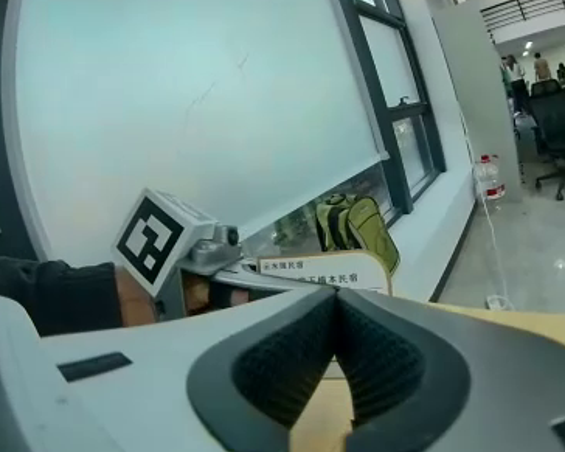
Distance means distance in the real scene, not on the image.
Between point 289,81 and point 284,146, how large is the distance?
32.3 centimetres

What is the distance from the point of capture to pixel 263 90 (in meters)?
0.897

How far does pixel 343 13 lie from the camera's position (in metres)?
1.054

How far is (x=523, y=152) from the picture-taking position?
1.959 meters

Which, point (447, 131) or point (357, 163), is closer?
point (357, 163)

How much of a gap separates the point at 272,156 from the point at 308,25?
2.623 feet

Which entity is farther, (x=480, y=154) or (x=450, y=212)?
(x=480, y=154)

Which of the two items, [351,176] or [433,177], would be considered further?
[433,177]

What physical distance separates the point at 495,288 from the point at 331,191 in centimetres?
104.5

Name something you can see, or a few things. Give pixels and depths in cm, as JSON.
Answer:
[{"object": "white card stand", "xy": [331, 269], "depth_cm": 19.6}, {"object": "black-and-white marker cube", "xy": [152, 239], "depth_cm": 19.0}]

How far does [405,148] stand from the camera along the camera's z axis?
1667mm

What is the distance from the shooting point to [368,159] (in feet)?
4.226

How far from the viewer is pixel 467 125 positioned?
1.446m

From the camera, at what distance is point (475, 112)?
1348mm

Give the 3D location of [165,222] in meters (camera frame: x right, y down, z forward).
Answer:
(-0.094, 0.000, 0.189)

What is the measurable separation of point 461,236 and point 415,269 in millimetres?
764

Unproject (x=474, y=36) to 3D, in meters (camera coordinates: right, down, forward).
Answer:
(1.472, -1.472, 1.056)

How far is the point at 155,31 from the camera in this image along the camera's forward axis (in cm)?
64.3
